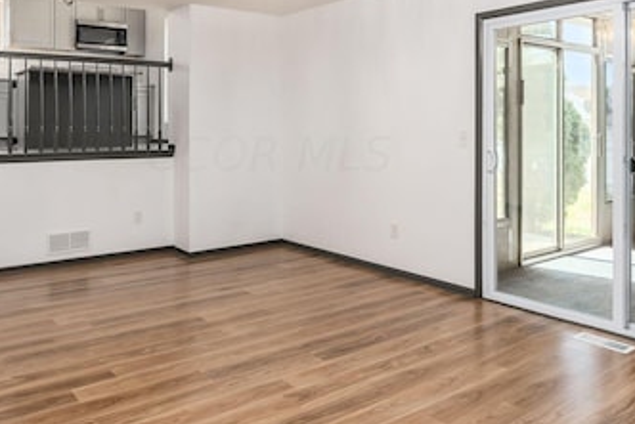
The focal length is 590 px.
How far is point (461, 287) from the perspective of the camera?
4.66 metres

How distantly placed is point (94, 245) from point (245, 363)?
2.88 metres

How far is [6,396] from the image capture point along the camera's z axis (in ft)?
9.07

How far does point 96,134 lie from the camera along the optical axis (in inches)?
220

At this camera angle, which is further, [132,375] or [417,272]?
[417,272]

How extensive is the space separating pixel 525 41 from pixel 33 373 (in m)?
4.08

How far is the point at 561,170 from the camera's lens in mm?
4905

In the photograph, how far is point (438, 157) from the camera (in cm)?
472

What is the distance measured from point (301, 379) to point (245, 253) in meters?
3.00

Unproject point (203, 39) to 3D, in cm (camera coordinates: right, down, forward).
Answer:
(-114, -174, 563)

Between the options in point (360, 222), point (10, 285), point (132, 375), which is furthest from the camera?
point (360, 222)

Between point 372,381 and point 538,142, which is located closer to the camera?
point 372,381

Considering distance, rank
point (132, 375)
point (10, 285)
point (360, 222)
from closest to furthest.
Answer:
point (132, 375), point (10, 285), point (360, 222)

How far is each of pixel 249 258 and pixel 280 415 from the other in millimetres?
3113

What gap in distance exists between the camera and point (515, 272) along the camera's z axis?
4823 mm

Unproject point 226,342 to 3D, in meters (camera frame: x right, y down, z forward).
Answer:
(-0.55, 0.77, 3.56)

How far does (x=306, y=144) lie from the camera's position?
237 inches

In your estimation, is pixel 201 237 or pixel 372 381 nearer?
pixel 372 381

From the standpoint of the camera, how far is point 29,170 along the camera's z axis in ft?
16.5

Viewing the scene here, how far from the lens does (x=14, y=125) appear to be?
579 cm

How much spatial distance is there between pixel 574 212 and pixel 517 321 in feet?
4.20

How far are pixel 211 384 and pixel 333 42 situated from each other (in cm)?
364

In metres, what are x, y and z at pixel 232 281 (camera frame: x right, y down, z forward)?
(-0.72, 0.57, 4.91)
